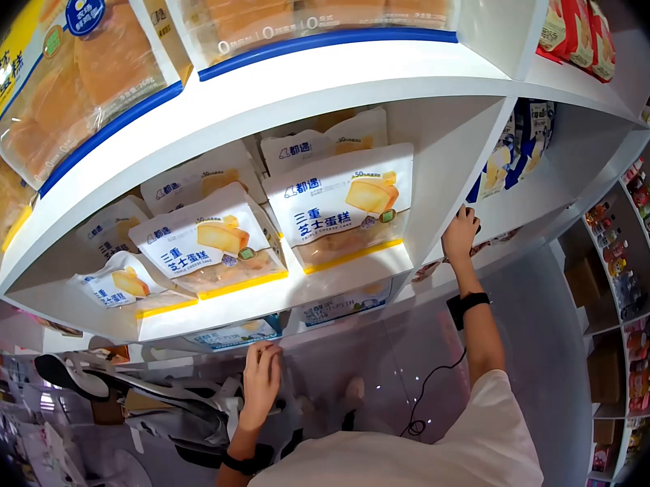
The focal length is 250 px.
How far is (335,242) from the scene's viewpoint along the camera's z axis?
45.7 centimetres

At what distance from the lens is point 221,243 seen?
0.384m

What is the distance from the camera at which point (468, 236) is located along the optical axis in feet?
1.526

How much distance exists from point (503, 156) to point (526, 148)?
0.099m

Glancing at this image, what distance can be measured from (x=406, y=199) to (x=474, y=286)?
0.208 metres

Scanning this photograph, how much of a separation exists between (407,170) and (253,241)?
0.873 ft

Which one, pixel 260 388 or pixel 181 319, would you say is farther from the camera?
pixel 181 319

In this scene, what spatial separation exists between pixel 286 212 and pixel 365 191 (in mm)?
122

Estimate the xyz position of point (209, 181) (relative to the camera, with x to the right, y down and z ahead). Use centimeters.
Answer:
(-20.6, -11.2, 40.3)

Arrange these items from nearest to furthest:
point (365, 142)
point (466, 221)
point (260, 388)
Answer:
point (260, 388) → point (365, 142) → point (466, 221)

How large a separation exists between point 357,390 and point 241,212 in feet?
4.024

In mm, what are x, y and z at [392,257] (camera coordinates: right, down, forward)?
(139, 30, 503)

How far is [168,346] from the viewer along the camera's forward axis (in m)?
0.791

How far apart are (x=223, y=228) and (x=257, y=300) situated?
191mm

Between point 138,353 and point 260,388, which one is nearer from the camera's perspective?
point 260,388

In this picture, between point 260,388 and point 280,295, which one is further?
point 280,295

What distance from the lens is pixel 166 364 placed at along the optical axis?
4.123ft

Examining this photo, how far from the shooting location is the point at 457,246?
0.455 metres

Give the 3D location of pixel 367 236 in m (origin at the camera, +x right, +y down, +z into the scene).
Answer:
(0.079, -0.014, 0.462)

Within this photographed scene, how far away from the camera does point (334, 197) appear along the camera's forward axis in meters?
0.366

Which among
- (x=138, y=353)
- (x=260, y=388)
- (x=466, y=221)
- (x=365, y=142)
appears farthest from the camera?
(x=138, y=353)

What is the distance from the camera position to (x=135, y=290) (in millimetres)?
375

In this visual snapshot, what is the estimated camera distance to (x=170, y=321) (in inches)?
19.28
